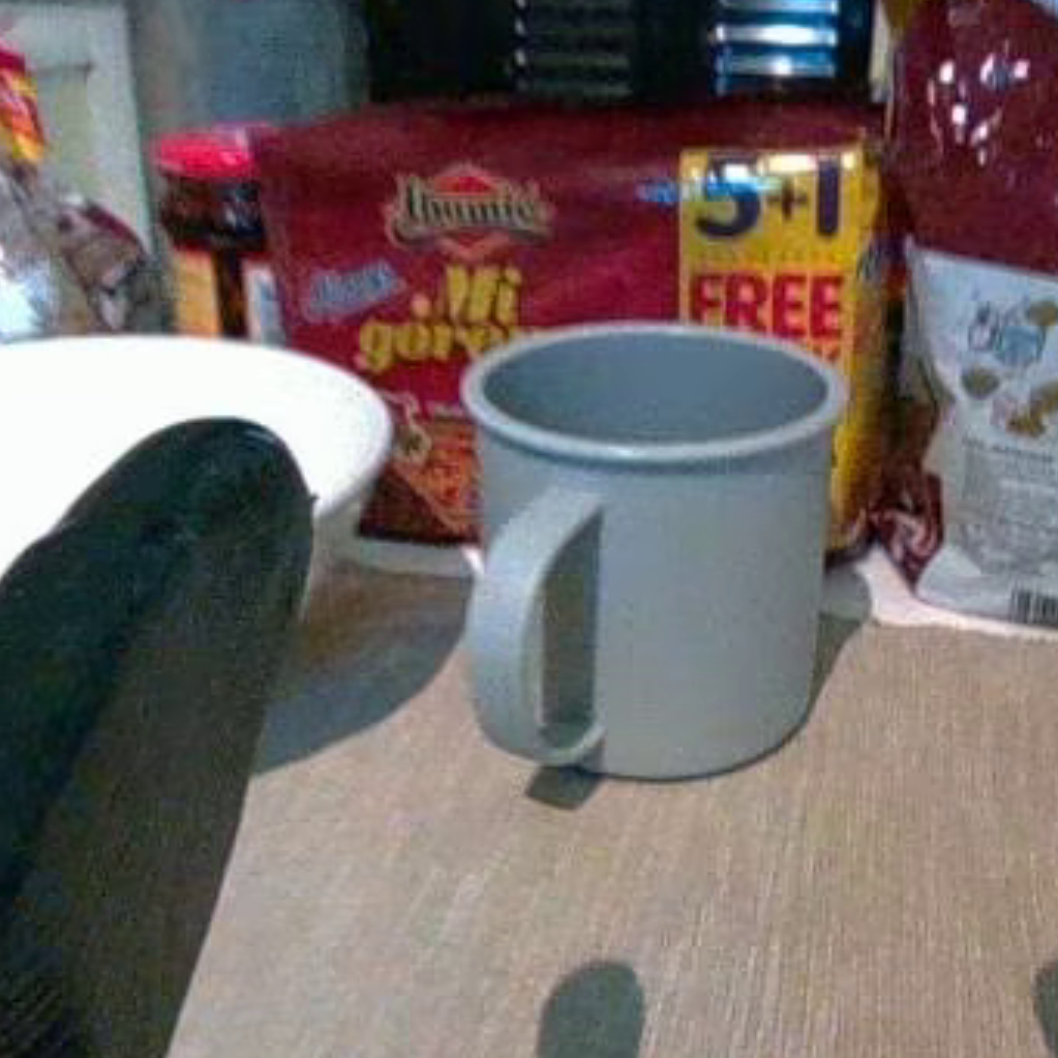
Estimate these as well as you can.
When painting this scene from back to front, would the red-lidded jar be painted after the cup?
no
Which of the red-lidded jar or the cup would a wiper moving downward from the image's top border reach sooner?
the red-lidded jar
Leaving out the nearer of the cup and the red-lidded jar to the camera, is the red-lidded jar the one left?
yes
Were the cup and the red-lidded jar swapped, would the camera then see the red-lidded jar to the right or left of the cup?
right
If x runs from the photo's left edge rightward, is the cup's x minus the red-lidded jar's x positive?
yes
